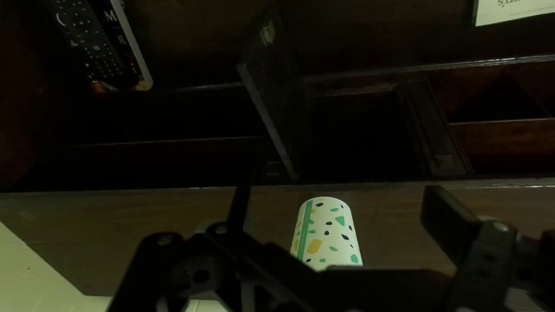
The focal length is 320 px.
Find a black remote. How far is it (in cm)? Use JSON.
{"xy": [91, 21], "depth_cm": 45.9}
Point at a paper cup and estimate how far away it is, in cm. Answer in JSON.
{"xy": [324, 246], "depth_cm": 29.5}
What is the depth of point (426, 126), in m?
0.412
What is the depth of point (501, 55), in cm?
48.2
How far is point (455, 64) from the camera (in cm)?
49.7
